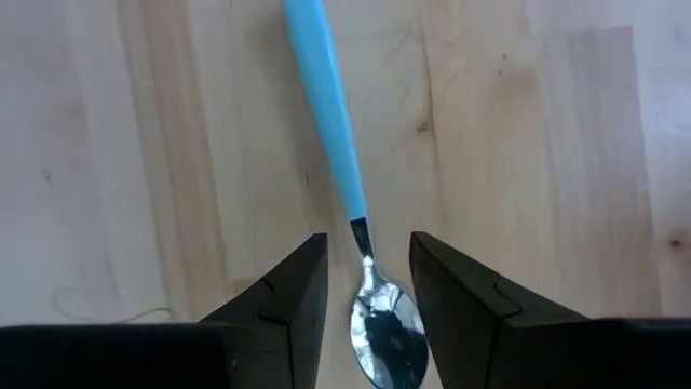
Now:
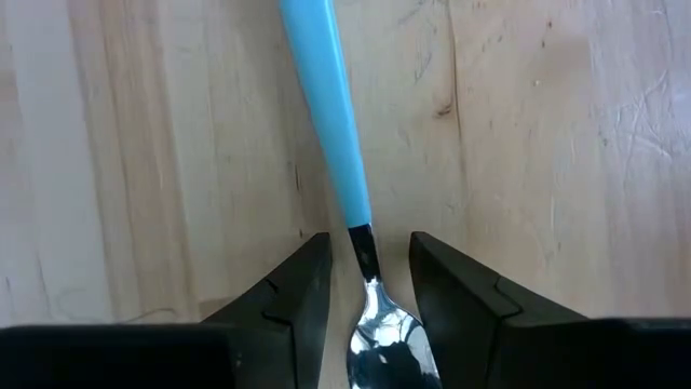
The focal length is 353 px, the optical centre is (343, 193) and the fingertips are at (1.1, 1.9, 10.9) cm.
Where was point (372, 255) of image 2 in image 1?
[367, 241]
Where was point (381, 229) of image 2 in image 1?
[375, 221]
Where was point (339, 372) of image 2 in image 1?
[343, 336]
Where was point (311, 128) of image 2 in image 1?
[317, 141]
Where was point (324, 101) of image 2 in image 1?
[330, 121]
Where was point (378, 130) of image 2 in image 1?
[371, 143]
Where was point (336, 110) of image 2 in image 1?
[339, 129]
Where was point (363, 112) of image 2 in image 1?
[359, 129]
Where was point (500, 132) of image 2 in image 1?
[467, 143]
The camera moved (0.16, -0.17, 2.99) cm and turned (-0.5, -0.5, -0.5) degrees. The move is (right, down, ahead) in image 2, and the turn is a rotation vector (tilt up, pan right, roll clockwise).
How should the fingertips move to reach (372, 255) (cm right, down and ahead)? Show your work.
Same point in image 1: (367, 241)
Lens distortion: small
Corrected for the turn = (367, 241) rotated by (0.5, 0.5, 0.5) degrees = (370, 238)
Parallax in y = 238 - 255 = -17 px
Pixels from centre = 238 - 193 = 45 px
Depth = (focal length * move down - pixels from centre * move ahead) / parallax = (353 * (-0.17) - 45 * 2.99) / (-17) = (-60.01 - 134.55) / (-17) = -194.56 / (-17) = 11.4 cm
Right of the camera = (x - centre x) * depth / focal length = (372 - 343) * 11.4 / 353 = 0.9 cm
Down from the camera = (y - centre y) * depth / focal length = (255 - 193) * 11.4 / 353 = 2.0 cm
Offset = (right, down, depth) - fingertips = (0.9, 2.0, 11.4) - (1.1, 1.9, 10.9) = (-0.2, 0.1, 0.5) cm
Would closing now pinch that exact spot? yes
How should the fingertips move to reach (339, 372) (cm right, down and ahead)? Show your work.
Same point in image 1: (343, 336)
Lens distortion: small
Corrected for the turn = (343, 336) rotated by (0.5, 0.5, 0.5) degrees = (345, 332)
Parallax in y = 332 - 372 = -40 px
Pixels from centre = 332 - 193 = 139 px
Depth = (focal length * move down - pixels from centre * move ahead) / parallax = (353 * (-0.17) - 139 * 2.99) / (-40) = (-60.01 - 415.61) / (-40) = -475.62 / (-40) = 11.9 cm
Right of the camera = (x - centre x) * depth / focal length = (339 - 343) * 11.9 / 353 = -0.1 cm
Down from the camera = (y - centre y) * depth / focal length = (372 - 193) * 11.9 / 353 = 6.0 cm
Offset = (right, down, depth) - fingertips = (-0.1, 6.0, 11.9) - (1.1, 1.9, 10.9) = (-1.2, 4.1, 1.0) cm
Would closing now pinch that exact spot? no
